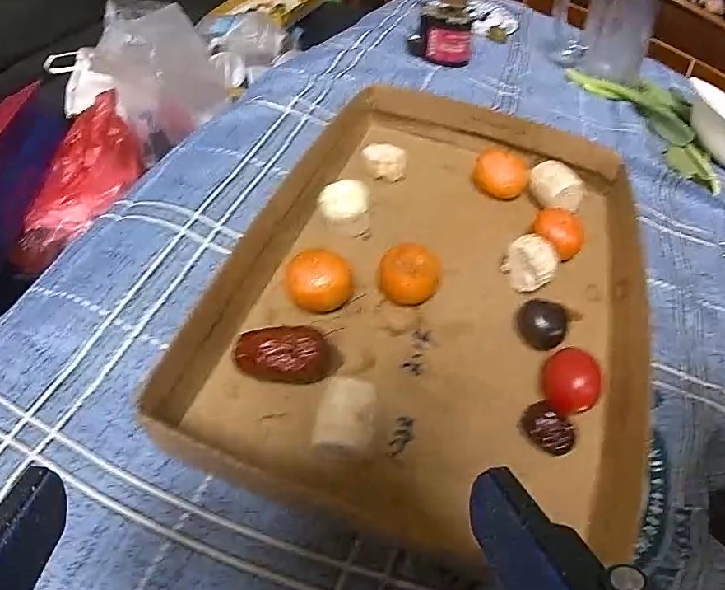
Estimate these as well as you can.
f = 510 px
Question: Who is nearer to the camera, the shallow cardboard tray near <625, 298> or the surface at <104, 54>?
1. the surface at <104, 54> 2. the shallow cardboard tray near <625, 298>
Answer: 2

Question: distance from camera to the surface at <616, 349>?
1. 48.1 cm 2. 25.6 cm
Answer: 2

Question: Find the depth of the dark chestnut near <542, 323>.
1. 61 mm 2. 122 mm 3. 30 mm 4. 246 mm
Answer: 4

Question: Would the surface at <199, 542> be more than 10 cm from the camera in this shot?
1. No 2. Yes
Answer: 2

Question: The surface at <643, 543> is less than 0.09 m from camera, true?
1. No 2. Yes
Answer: 1

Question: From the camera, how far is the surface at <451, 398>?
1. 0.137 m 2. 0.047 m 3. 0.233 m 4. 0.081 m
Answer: 3

